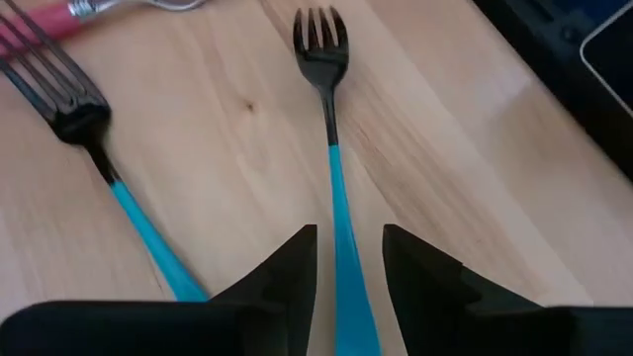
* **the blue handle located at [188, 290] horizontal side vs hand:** Left
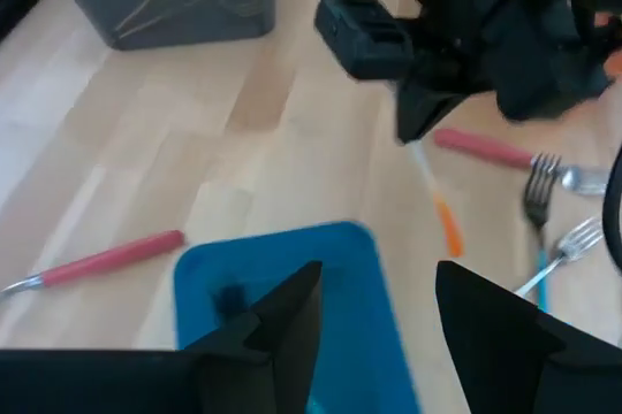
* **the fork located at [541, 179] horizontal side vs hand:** Right
